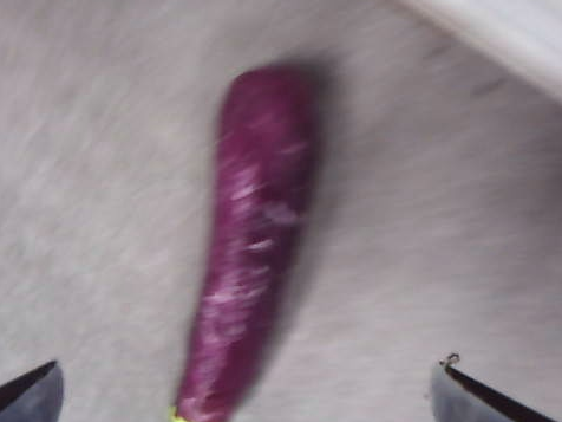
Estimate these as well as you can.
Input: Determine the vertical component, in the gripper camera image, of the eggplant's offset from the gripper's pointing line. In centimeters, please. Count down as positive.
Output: -0.7
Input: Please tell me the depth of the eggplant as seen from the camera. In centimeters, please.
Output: 19.6
